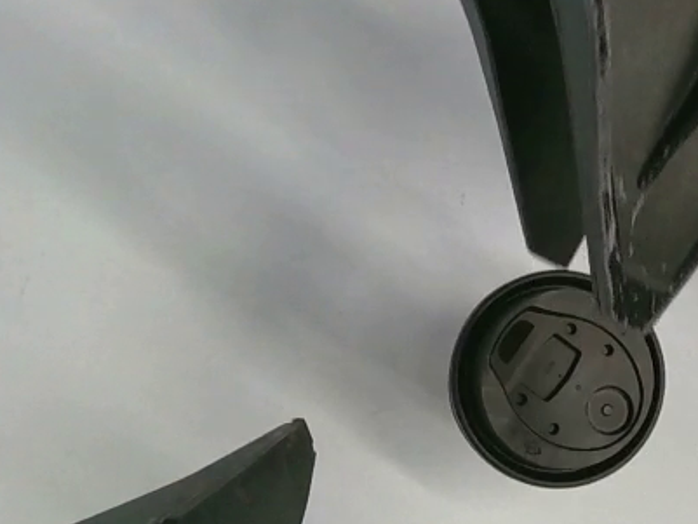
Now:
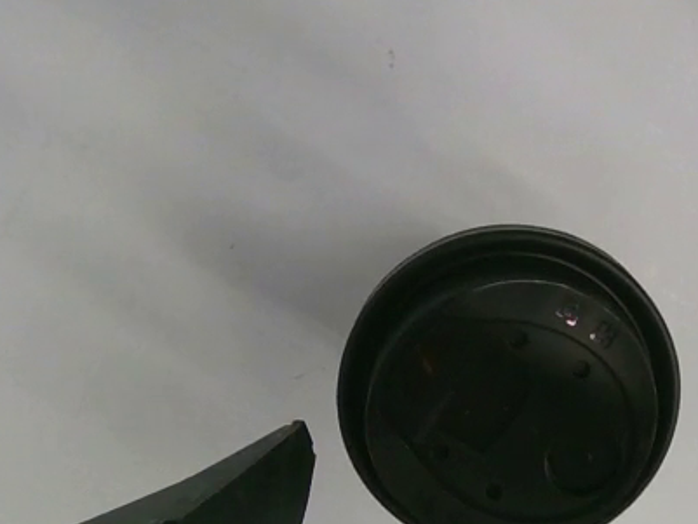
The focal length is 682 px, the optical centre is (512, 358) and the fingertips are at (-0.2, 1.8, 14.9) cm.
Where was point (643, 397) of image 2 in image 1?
[646, 371]
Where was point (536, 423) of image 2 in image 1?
[581, 383]
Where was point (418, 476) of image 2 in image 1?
[506, 414]
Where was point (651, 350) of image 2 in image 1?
[649, 347]
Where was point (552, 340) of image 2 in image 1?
[590, 329]
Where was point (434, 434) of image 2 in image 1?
[517, 385]
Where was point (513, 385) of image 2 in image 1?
[566, 357]
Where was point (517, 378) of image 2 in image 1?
[569, 352]
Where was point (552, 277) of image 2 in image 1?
[590, 292]
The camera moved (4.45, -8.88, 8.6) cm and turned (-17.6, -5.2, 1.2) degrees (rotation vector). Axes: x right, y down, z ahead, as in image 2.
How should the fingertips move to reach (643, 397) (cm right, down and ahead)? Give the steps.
Match in image 1: (646, 371)
Lens distortion: small
With the camera's turn undone = (646, 371) rotated by (17.6, 5.2, -1.2) degrees = (718, 150)
Parallax in y = 150 − 397 = -247 px
Pixels from centre = 150 − 358 = -208 px
Depth = (focal length × move down − pixels from centre × move ahead) ÷ parallax = (682 × (-8.88) − (-208) × 8.6) ÷ (-247) = (-6056.16 − (-1788.8)) ÷ (-247) = -4267.36 ÷ (-247) = 17.3 cm
Right of the camera = (x − centre x) × depth ÷ focal length = (643 − 512) × 17.3 ÷ 682 = 3.3 cm
Down from the camera = (y − centre y) × depth ÷ focal length = (397 − 358) × 17.3 ÷ 682 = 1.0 cm
Offset = (right, down, depth) − fingertips = (3.3, 1.0, 17.3) − (-0.2, 1.8, 14.9) = (3.5, -0.8, 2.4) cm
Between the fingers? no
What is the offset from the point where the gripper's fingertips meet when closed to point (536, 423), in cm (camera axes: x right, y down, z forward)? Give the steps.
Match in image 1: (581, 383)
Lens distortion: small
With the camera's turn undone = (581, 383) rotated by (17.6, 5.2, -1.2) degrees = (647, 165)
Parallax in y = 165 − 423 = -258 px
Pixels from centre = 165 − 358 = -193 px
Depth = (focal length × move down − pixels from centre × move ahead) ÷ parallax = (682 × (-8.88) − (-193) × 8.6) ÷ (-258) = (-6056.16 − (-1659.8)) ÷ (-258) = -4396.36 ÷ (-258) = 17.0 cm
Right of the camera = (x − centre x) × depth ÷ focal length = (536 − 512) × 17.0 ÷ 682 = 0.6 cm
Down from the camera = (y − centre y) × depth ÷ focal length = (423 − 358) × 17.0 ÷ 682 = 1.6 cm
Offset = (right, down, depth) − fingertips = (0.6, 1.6, 17.0) − (-0.2, 1.8, 14.9) = (0.8, -0.2, 2.1) cm
Between the fingers? maybe
